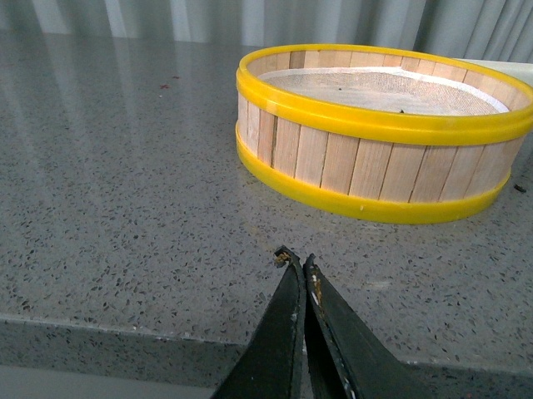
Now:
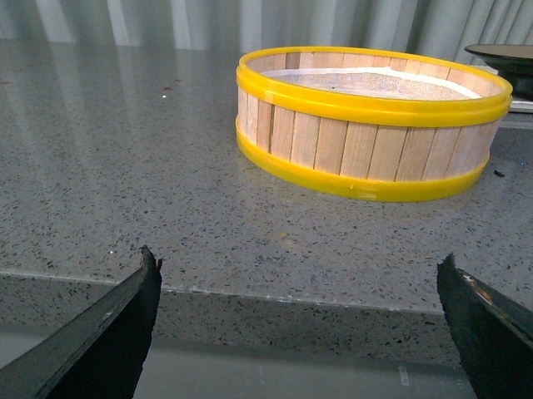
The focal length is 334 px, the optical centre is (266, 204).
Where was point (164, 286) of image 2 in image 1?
[153, 332]
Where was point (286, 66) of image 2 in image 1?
[290, 66]
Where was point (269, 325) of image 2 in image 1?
hidden
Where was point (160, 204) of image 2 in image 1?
[151, 228]
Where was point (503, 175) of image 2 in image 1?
[524, 191]
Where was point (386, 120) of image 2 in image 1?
[403, 139]
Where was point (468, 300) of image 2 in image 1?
on the gripper
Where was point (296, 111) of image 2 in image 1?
[301, 125]
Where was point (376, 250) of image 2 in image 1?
[389, 285]
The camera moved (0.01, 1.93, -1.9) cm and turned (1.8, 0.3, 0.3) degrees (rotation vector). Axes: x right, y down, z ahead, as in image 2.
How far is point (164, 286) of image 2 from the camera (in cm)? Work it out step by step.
In image 1: (153, 332)
Lens distortion: small
With the camera's turn undone = (153, 332) rotated by (-1.8, -0.3, -0.3) degrees = (150, 345)
Disparity in y = 345 - 286 = 59 px
Pixels from centre = 345 - 204 = 141 px
Depth = (focal length * move down - pixels from centre * move ahead) / disparity = (334 * 1.93 - 141 * (-1.9)) / 59 = (644.62 - (-267.9)) / 59 = 912.52 / 59 = 15.5 cm
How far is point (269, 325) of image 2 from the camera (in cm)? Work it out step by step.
In image 1: hidden, so can't triangulate
Depth by eye: about 15.6 cm
